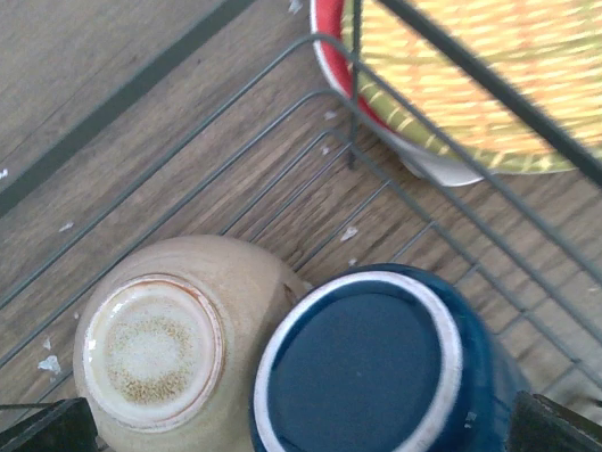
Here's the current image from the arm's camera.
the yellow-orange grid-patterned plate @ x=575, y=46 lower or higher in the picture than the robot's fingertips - higher
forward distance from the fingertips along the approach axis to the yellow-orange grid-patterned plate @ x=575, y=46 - 159 millimetres
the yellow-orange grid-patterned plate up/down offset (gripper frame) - 76 millimetres up
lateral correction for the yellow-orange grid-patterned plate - right
